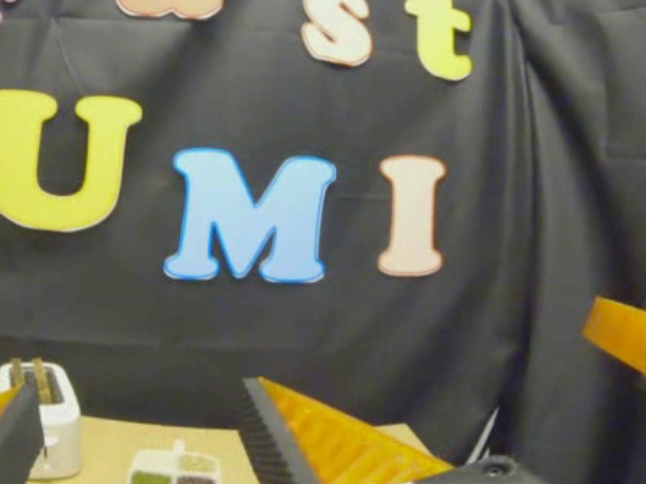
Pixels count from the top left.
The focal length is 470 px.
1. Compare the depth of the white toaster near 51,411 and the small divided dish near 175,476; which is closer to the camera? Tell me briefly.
Going with the white toaster.
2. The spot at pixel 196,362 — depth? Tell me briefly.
Roughly 96.7 centimeters from the viewpoint.
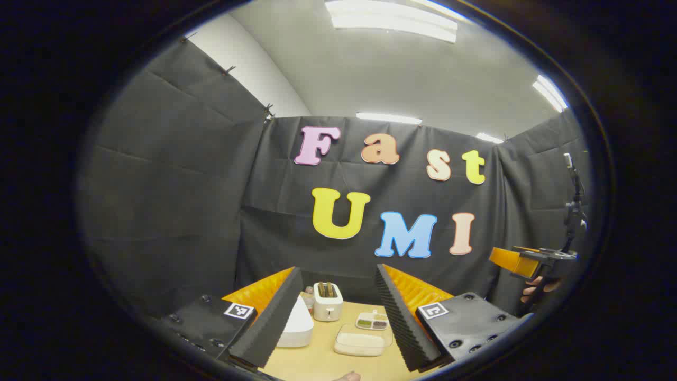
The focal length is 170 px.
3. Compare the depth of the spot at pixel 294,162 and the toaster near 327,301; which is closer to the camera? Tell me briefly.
Going with the toaster near 327,301.
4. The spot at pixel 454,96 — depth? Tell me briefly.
Roughly 172.7 centimeters from the viewpoint.
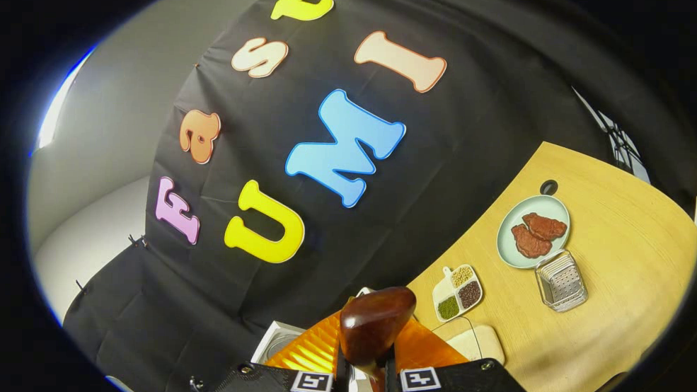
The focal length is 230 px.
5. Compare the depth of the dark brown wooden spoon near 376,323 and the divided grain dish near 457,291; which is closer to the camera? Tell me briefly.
Going with the dark brown wooden spoon.
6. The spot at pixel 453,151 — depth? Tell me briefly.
Roughly 69.0 centimeters from the viewpoint.
